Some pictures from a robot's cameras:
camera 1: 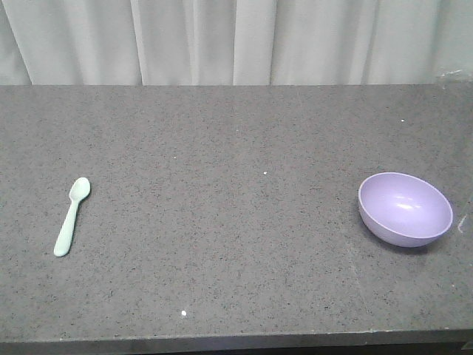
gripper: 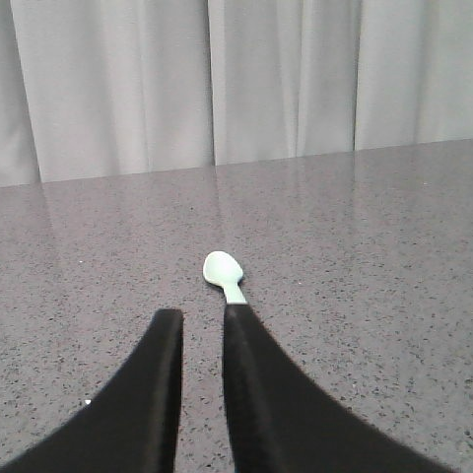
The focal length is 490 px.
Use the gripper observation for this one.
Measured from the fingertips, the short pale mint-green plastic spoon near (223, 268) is 29.4 cm away.
